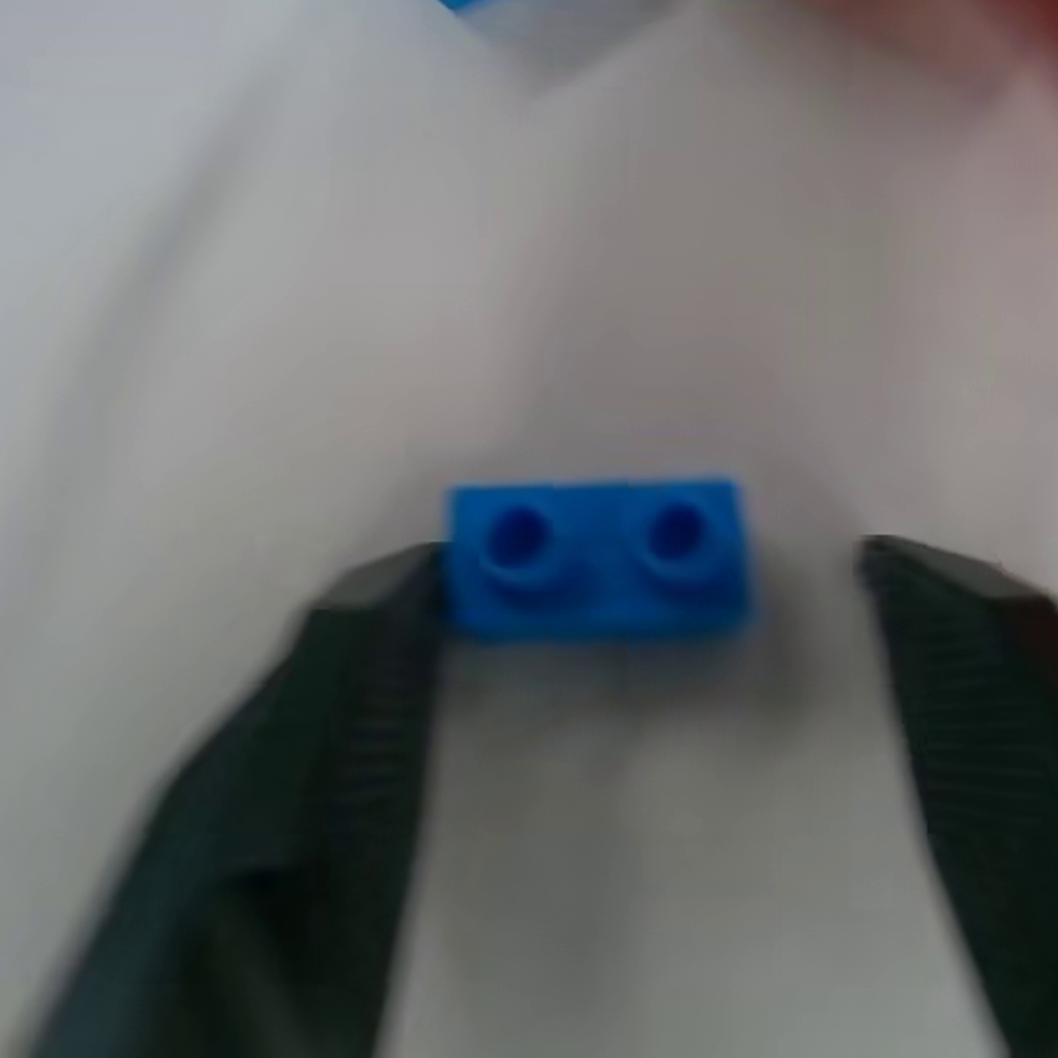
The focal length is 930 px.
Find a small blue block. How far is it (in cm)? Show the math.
Location: (599, 559)
Edges: (446, 566), (747, 557)
Apparent size = √((747 − 446)² + (566 − 557)²) = 301 px
Physical size ≈ 3.2 cm
Depth = focal length × physical size / apparent size = 930 × 3.2 / 301 = 9.9 cm
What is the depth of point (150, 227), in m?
0.123
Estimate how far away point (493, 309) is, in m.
0.118
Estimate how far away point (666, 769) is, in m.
0.097
